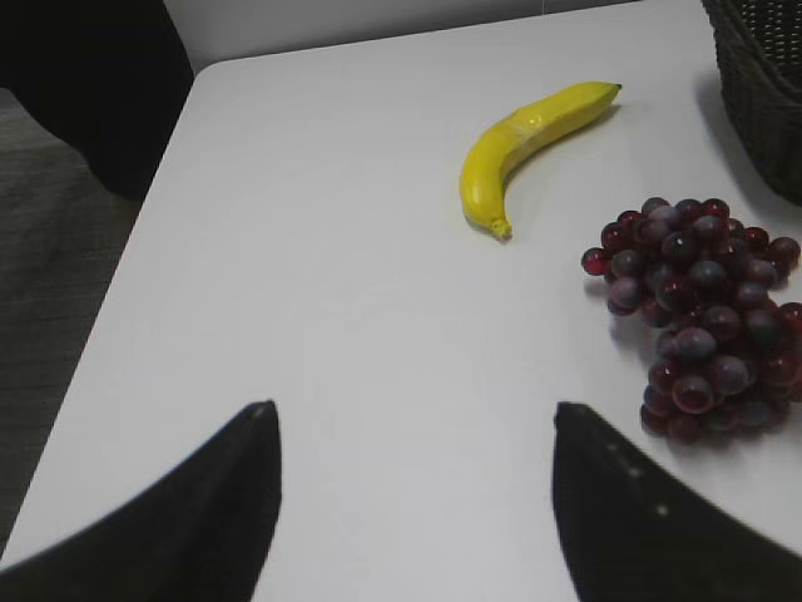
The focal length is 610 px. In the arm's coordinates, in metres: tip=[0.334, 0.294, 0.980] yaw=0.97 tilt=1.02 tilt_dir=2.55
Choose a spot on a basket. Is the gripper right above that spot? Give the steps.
Basket: at (765, 89)
Spot straight below the gripper: below the picture
Error right in the picture ≈ 0.208 m
Error up in the picture ≈ 0.272 m
Picture right, in the arm's axes = (cos(yaw), sin(yaw)) = (cos(0.97), sin(0.97)) = (0.565, 0.825)
Picture up, in the arm's axes = (-sin(yaw), cos(yaw)) = (-0.825, 0.565)
Move = error right × picture right + error up × picture up = 0.208 × (0.565, 0.825) + 0.272 × (-0.825, 0.565) = (-0.107, 0.325) m
Goal = tip + move = (0.334, 0.294) + (-0.107, 0.325) = (0.227, 0.619) m
Length of the move = √((-0.107)² + 0.325²) = 0.342 m
Lined up (within 0.02 m)? 0.342 ≥ 0.02, so no
